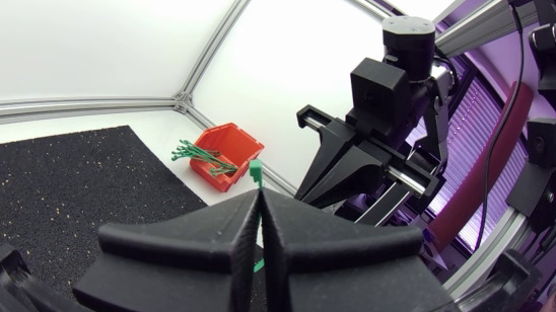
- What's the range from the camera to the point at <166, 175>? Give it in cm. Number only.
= 51.2
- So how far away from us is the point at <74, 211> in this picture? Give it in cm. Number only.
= 26.3
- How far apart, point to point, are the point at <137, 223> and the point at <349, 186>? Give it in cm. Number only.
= 36.5
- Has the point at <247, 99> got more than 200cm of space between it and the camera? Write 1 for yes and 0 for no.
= 0
